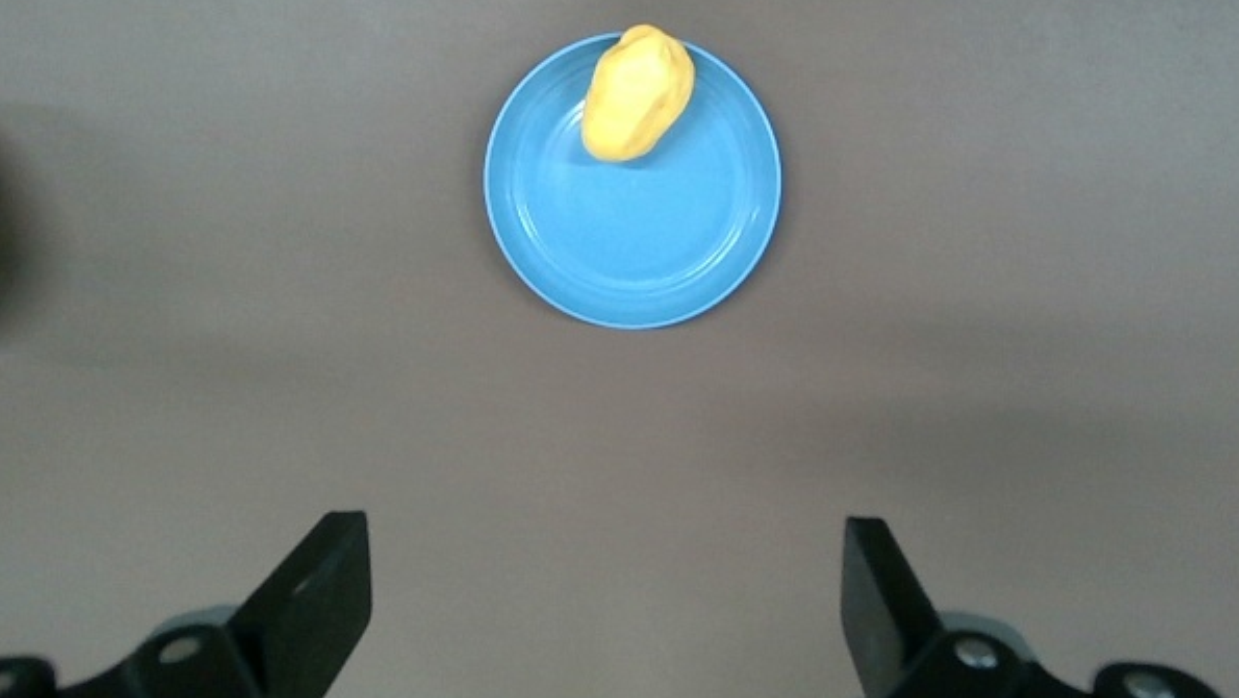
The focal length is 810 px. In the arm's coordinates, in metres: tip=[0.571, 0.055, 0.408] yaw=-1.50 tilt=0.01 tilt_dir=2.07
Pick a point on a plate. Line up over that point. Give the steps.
Plate: pixel (634, 228)
Going straight down, the gripper lands at: (650, 257)
Gap right in the picture ≈ -0.012 m
Gap up in the picture ≈ 0.021 m
Picture right, in the arm's axes = (cos(yaw), sin(yaw)) = (cos(-1.50), sin(-1.50)) = (0.071, -0.997)
Picture up, in the arm's axes = (-sin(yaw), cos(yaw)) = (0.997, 0.071)
Move = gap right × picture right + gap up × picture up = -0.012 × (0.071, -0.997) + 0.021 × (0.997, 0.071) = (0.020, 0.013) m
Goal = tip + move = (0.571, 0.055) + (0.020, 0.013) = (0.591, 0.068) m
Length of the move = √(0.020² + 0.013²) = 0.024 m
Lined up before the move (within 0.02 m)? 0.024 ≥ 0.02, so no
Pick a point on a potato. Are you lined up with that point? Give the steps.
Potato: pixel (634, 94)
Going straight down, the gripper lands at: (650, 257)
Gap right in the picture ≈ -0.008 m
Gap up in the picture ≈ 0.109 m
Picture right, in the arm's axes = (cos(yaw), sin(yaw)) = (cos(-1.50), sin(-1.50)) = (0.071, -0.997)
Picture up, in the arm's axes = (-sin(yaw), cos(yaw)) = (0.997, 0.071)
Move = gap right × picture right + gap up × picture up = -0.008 × (0.071, -0.997) + 0.109 × (0.997, 0.071) = (0.108, 0.016) m
Goal = tip + move = (0.571, 0.055) + (0.108, 0.016) = (0.679, 0.071) m
Length of the move = √(0.108² + 0.016²) = 0.109 m
Lined up (within 0.02 m)? 0.109 ≥ 0.02, so no
